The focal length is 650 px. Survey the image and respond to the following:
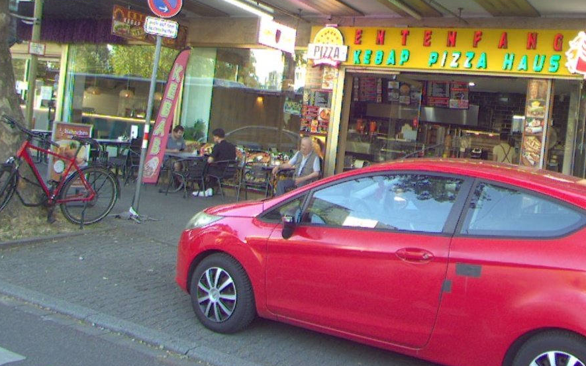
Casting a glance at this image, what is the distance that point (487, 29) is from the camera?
382 inches

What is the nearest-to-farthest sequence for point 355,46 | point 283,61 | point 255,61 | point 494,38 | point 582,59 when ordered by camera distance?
point 582,59
point 494,38
point 355,46
point 255,61
point 283,61

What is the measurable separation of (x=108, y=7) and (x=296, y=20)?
4.18 meters

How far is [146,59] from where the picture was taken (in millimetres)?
18114

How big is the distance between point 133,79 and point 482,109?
12.2m

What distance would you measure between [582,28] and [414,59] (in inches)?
102

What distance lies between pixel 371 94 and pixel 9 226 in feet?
29.1

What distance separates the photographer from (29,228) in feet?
24.9

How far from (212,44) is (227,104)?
1.37m

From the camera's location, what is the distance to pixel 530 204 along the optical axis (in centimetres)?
389

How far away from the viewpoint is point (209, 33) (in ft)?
42.5

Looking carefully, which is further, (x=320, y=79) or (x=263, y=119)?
(x=263, y=119)

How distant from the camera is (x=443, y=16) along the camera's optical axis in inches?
396

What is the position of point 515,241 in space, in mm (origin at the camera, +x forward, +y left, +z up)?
(3845, -1344, -338)

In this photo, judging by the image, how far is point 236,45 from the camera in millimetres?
12561

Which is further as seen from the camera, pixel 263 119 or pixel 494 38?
pixel 263 119

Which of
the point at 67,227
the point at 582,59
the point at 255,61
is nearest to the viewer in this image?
the point at 67,227

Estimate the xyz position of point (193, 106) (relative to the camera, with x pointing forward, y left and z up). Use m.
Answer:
(13.54, 2.01, 1.52)

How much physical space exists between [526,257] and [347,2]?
7.18 meters

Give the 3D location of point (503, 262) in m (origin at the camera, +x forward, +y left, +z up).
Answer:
(3.83, -1.26, -0.46)

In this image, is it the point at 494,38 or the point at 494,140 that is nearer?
the point at 494,38

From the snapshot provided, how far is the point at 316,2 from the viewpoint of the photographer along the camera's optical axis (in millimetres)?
10621

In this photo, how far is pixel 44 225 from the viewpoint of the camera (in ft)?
25.5
